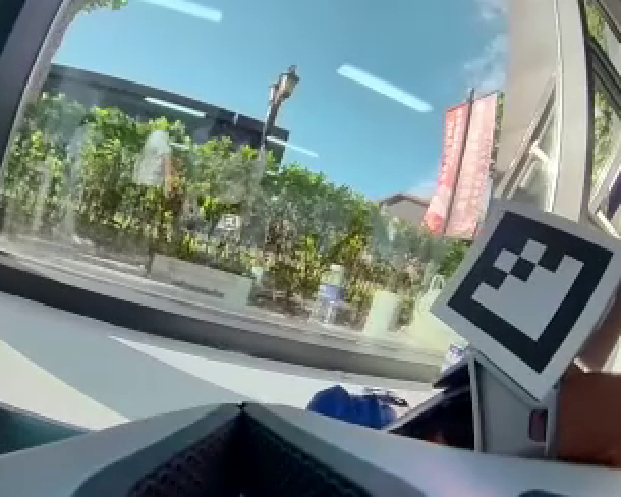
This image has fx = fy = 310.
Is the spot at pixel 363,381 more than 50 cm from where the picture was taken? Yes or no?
Yes
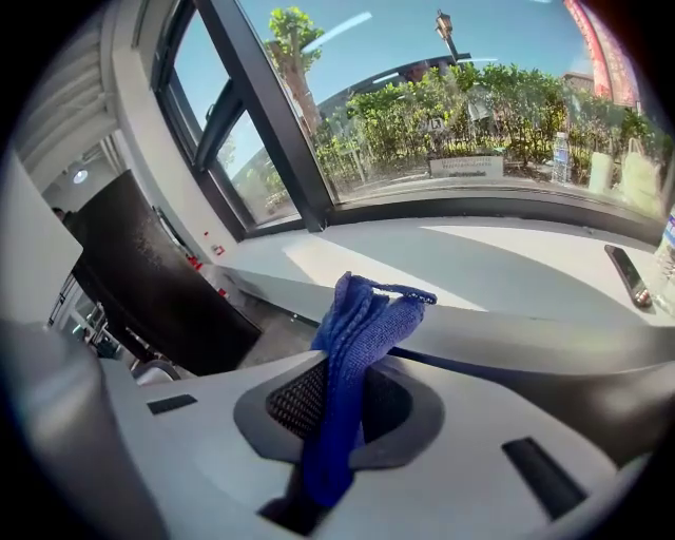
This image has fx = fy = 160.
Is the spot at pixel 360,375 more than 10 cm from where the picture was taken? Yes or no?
No
